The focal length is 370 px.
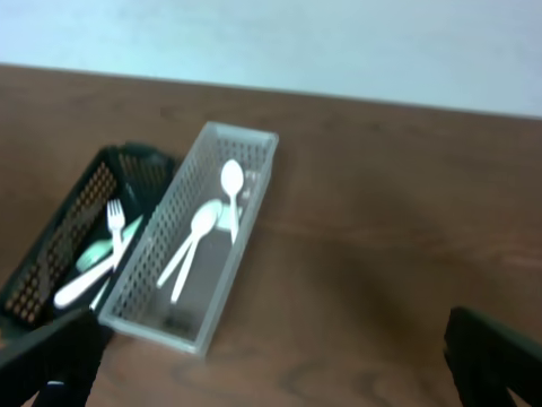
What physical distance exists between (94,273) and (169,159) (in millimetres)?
195

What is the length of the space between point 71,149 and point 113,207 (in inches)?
7.88

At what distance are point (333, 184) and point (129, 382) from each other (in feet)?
1.395

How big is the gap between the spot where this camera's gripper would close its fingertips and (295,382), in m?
0.406

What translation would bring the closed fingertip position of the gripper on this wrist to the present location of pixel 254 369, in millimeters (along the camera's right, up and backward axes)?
(-20, -175, -369)

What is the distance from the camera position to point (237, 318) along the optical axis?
0.502 m

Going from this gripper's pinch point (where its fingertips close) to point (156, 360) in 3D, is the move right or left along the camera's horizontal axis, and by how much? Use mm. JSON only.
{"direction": "left", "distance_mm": 147}

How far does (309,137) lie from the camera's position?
705 millimetres

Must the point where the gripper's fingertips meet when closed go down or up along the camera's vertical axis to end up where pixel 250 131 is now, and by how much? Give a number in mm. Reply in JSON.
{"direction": "up", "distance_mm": 149}

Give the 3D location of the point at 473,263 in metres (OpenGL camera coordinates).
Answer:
(0.301, -0.090, -0.545)

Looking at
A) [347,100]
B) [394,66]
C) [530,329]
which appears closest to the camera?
[530,329]

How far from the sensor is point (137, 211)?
597 millimetres

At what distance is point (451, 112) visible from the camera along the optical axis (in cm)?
74.2

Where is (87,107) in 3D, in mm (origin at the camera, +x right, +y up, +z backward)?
(-388, 202, -764)

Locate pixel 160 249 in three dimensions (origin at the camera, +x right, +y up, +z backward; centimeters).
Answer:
(-15.9, -6.6, -52.6)

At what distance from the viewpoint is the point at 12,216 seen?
0.602 metres

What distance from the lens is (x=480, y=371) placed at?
0.269 ft

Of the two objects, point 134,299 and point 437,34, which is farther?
point 437,34

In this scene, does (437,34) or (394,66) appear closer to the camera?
(437,34)

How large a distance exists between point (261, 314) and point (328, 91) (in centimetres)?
48.5

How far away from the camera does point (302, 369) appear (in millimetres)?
463

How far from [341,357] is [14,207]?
0.579 meters

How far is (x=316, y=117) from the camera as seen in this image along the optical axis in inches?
29.05

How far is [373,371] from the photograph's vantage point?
18.13 inches

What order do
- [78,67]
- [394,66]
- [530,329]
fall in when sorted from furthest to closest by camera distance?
1. [78,67]
2. [394,66]
3. [530,329]

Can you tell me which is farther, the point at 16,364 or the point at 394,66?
the point at 394,66

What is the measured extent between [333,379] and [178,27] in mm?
664
